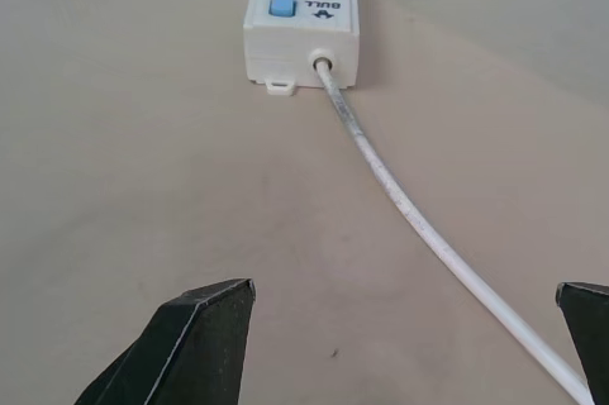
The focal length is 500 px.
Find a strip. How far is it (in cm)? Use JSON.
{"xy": [301, 5], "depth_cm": 25.0}
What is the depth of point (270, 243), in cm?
20.4
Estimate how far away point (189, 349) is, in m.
0.07
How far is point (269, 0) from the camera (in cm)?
24.9
